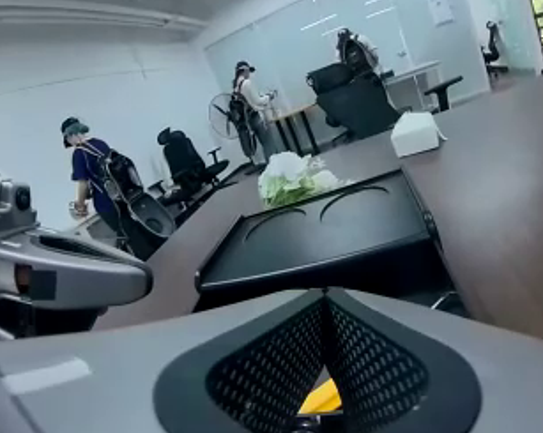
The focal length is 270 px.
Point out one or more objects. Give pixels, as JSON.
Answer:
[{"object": "yellow handle", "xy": [321, 395]}]

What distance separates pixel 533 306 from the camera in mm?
148

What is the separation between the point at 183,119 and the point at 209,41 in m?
1.410

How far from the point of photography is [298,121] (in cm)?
380.5

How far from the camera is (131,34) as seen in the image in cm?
310.1

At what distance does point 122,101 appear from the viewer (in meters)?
3.019

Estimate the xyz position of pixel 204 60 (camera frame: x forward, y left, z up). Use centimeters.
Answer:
(411.4, 125.2, 258.0)

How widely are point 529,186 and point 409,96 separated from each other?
3.782m

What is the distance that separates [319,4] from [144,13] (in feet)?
7.989

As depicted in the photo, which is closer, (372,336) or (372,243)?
(372,336)

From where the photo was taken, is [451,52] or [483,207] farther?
[451,52]

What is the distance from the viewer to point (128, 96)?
10.133 feet

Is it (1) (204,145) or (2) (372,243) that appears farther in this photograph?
(1) (204,145)

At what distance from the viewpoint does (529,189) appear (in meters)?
0.237

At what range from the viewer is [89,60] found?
261.4 centimetres

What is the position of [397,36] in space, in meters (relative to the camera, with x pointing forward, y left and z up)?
(2.936, -1.717, 2.537)

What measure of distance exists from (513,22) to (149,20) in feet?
18.168

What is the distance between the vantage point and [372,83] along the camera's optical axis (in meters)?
1.509
